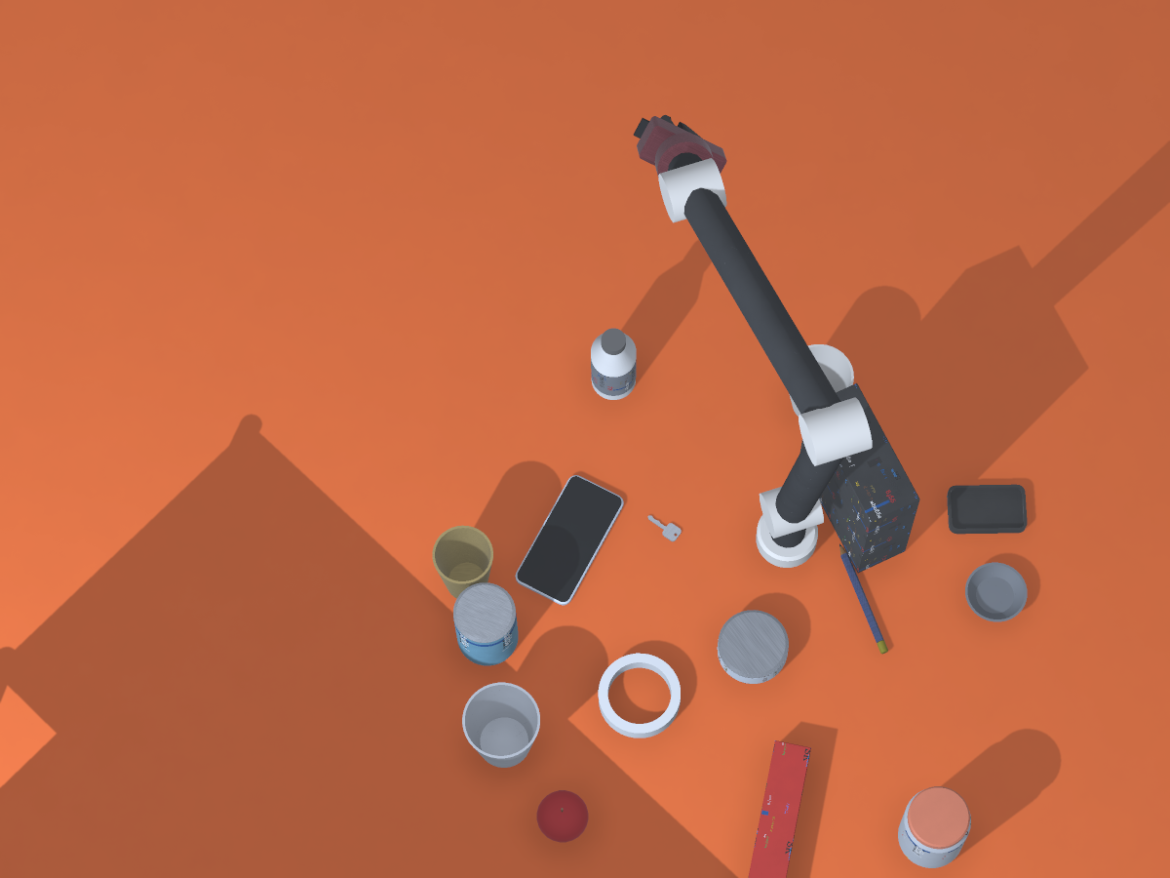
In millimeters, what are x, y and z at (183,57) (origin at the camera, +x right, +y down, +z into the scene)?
(-521, -496, 4051)

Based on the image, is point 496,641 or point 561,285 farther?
point 561,285

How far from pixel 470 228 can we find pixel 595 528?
433 mm

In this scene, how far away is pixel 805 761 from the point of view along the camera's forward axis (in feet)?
12.108

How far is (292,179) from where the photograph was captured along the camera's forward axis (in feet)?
13.094

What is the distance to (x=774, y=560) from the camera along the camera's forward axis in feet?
12.434

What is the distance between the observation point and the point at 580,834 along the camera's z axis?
3.675m

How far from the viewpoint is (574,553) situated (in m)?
3.810

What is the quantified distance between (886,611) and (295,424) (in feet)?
2.512

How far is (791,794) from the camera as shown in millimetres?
3677

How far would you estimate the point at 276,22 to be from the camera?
13.340 ft

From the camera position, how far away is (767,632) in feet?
12.292

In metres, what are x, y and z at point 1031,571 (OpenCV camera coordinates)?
(0.544, 0.161, 3.806)

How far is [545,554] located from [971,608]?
0.521 m

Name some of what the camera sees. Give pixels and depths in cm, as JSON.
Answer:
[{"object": "key", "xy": [667, 530], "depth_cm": 382.5}, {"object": "pencil", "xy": [863, 601], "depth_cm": 378.5}]

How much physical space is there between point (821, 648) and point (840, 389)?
325 millimetres

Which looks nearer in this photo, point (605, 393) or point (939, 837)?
point (939, 837)
